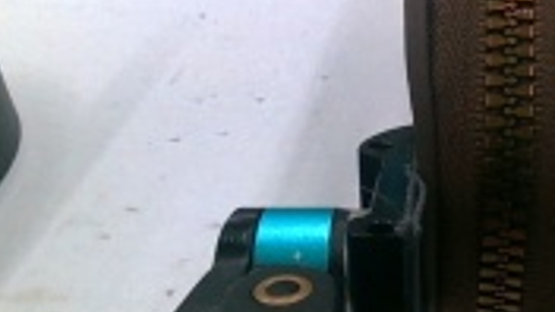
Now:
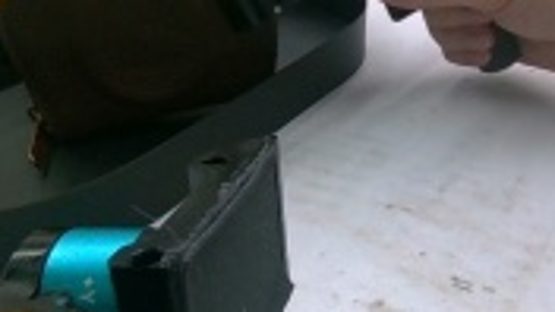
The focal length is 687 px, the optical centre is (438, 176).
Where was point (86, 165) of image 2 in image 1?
out of view
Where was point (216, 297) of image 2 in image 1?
on the gripper
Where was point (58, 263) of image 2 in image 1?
on the gripper
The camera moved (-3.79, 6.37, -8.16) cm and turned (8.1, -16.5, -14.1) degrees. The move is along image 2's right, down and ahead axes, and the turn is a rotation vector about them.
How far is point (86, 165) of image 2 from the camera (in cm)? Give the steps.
Match in image 1: out of view, so can't triangulate
Depth by eye ≈ 28.8 cm
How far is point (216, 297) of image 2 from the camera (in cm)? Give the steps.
Match in image 1: it moves with the camera, so can't triangulate
Depth by eye ≈ 7.9 cm
